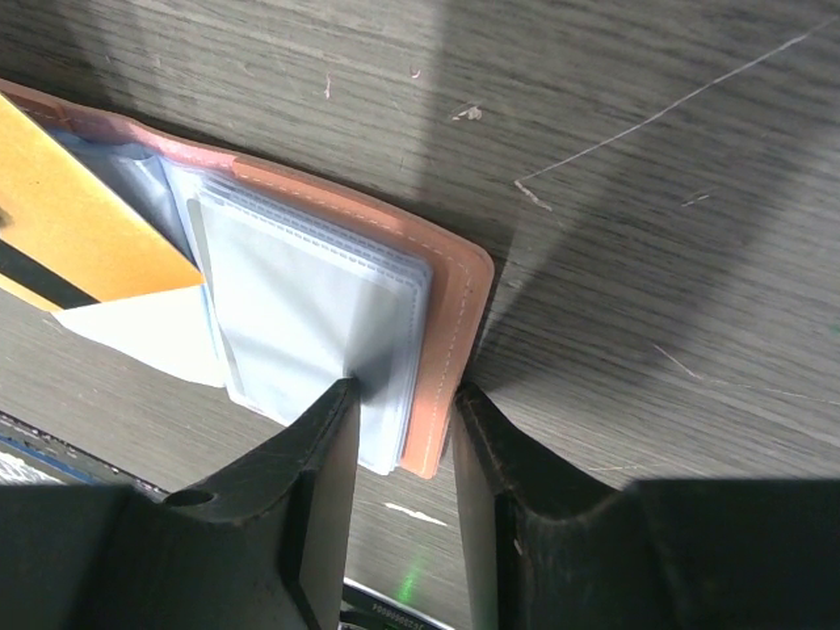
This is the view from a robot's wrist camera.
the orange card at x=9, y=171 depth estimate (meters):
0.111
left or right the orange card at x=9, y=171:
left
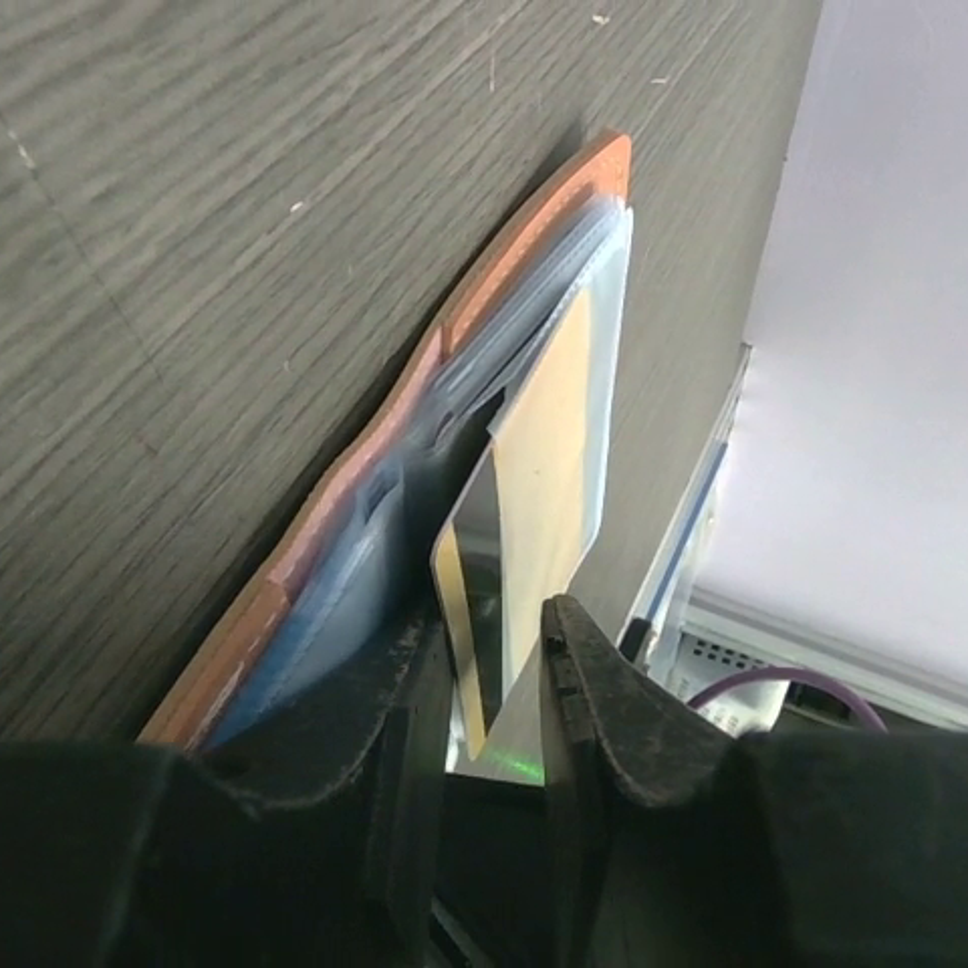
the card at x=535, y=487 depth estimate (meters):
0.153
